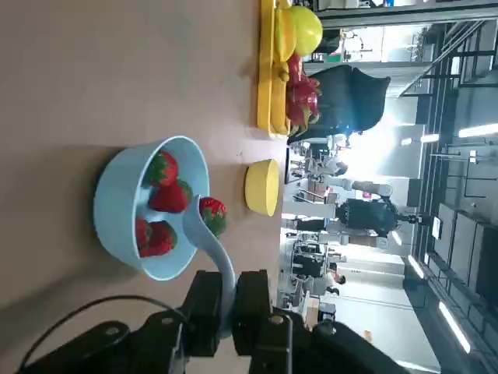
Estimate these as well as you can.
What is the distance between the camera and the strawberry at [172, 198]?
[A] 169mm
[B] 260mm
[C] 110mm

[B]

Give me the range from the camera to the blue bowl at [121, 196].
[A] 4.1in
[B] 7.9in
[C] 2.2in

[B]

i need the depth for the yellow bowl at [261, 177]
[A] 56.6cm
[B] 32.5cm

[A]

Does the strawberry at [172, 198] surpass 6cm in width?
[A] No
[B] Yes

[A]

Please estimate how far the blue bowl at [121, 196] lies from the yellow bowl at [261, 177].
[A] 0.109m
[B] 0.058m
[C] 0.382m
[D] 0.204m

[C]

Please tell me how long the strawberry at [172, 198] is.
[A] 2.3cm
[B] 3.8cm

[B]

